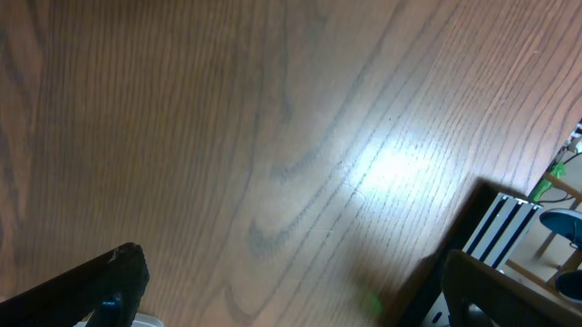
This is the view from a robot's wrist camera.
Please determine whether point (286,22) is closer to the camera than point (166,266). Answer yes or no.
yes
Is point (544,262) or is point (458,59) the farther one from the camera? Use a full sentence.
Between point (544,262) and point (458,59), the one lying at greater depth is point (544,262).
Give me the direct distance from point (467,244) to point (544,262). I need it in mm. Use a full sentence.
The direct distance between point (467,244) and point (544,262) works out to 1466 millimeters.
